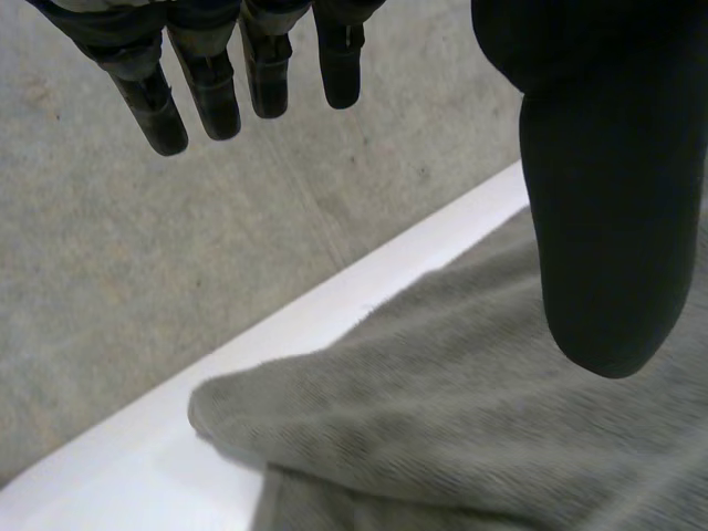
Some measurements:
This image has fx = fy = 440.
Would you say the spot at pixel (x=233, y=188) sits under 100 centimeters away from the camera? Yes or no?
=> yes
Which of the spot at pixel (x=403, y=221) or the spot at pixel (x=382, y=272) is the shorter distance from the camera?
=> spot at pixel (x=382, y=272)
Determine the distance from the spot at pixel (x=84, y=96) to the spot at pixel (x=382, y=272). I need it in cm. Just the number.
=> 46.1
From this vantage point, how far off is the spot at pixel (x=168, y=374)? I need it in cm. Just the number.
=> 63.7
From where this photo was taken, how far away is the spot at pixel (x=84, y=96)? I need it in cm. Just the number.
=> 56.4
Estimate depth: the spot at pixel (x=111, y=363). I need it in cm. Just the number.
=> 60.8
